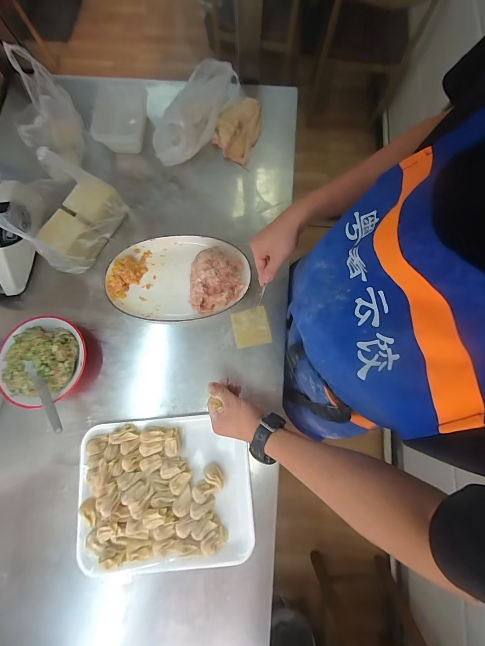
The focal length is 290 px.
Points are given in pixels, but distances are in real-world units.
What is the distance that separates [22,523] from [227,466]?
1.341ft

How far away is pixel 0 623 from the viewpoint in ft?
1.919

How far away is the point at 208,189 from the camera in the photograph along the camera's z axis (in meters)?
0.728

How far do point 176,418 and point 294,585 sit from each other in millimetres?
1204

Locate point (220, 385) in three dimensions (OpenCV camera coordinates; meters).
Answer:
(-0.038, 0.098, 0.504)

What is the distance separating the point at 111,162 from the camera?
0.732 meters

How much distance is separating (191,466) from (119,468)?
0.140 m

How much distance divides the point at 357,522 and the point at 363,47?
1.955m

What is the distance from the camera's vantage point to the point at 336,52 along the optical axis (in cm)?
133.2

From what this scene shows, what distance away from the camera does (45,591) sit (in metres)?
0.594

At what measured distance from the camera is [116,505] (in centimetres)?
58.1

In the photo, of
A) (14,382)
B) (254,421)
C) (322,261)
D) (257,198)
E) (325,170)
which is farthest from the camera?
(325,170)

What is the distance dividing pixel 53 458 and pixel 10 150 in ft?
3.301

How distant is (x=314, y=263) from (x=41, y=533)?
713 millimetres

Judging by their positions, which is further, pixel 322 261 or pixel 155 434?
pixel 155 434

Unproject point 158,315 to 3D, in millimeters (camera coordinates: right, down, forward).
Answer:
(-183, -21, 641)

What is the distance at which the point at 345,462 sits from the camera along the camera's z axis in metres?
0.419

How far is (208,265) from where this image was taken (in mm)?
592

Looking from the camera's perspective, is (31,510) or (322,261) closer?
(322,261)

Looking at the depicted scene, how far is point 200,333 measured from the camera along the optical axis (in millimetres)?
653

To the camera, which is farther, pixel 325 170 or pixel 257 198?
pixel 325 170

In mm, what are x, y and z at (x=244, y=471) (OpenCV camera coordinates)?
(3, 286, 619)

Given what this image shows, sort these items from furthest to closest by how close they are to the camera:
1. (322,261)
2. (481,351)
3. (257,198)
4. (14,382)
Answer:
1. (257,198)
2. (14,382)
3. (322,261)
4. (481,351)
